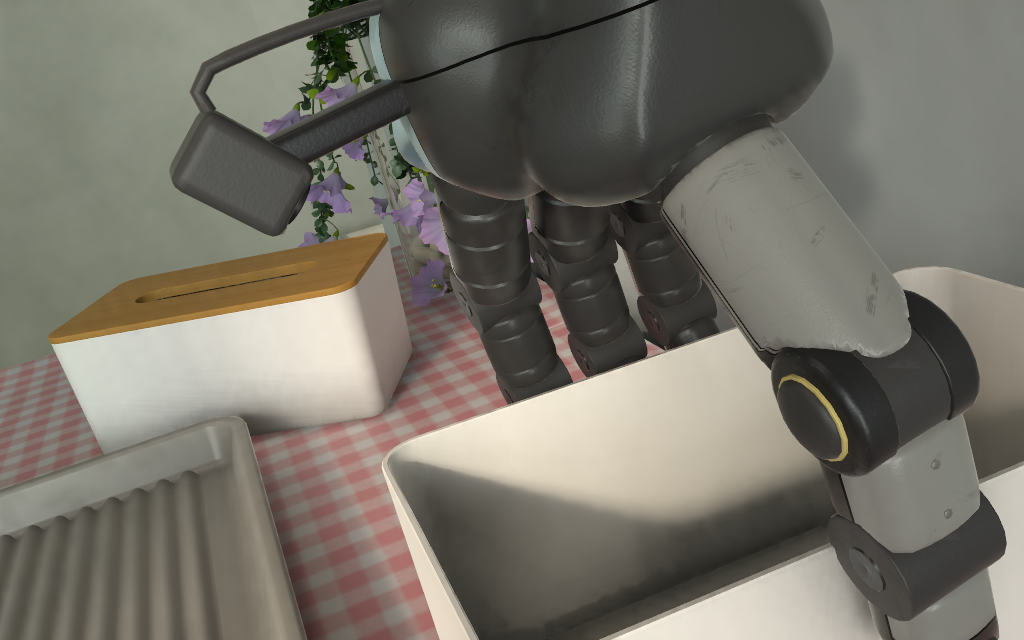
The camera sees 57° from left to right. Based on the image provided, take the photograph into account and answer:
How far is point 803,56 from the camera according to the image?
187 mm

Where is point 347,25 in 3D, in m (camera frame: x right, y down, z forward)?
(-0.131, -0.235, 0.747)

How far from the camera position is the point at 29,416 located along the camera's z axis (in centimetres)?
79.7

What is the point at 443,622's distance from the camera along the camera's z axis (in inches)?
10.48

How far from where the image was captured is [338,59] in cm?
74.1

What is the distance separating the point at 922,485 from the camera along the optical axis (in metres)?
0.183

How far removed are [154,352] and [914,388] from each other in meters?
0.558

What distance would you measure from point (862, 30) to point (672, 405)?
0.638ft

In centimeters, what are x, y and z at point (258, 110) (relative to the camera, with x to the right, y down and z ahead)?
(-65.8, -54.4, 243.5)

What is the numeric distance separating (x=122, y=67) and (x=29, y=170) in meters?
0.337

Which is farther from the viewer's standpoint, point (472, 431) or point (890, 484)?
point (472, 431)

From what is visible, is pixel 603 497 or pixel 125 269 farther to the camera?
pixel 125 269

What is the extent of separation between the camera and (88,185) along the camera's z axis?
233.8 centimetres

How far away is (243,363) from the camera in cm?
63.3

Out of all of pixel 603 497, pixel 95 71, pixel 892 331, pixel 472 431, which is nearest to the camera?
pixel 892 331

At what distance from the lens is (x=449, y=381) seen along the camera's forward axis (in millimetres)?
675

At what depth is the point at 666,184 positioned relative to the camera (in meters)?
0.197

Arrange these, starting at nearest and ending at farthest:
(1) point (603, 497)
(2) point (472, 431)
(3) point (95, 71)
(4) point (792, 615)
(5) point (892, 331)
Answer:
(5) point (892, 331)
(4) point (792, 615)
(2) point (472, 431)
(1) point (603, 497)
(3) point (95, 71)

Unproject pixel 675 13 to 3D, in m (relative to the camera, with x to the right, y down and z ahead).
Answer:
(0.030, -0.057, 0.174)

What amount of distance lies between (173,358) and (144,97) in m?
1.918

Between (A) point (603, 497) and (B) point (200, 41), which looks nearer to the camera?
(A) point (603, 497)

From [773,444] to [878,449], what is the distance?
183 millimetres

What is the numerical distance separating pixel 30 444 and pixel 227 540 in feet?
0.995
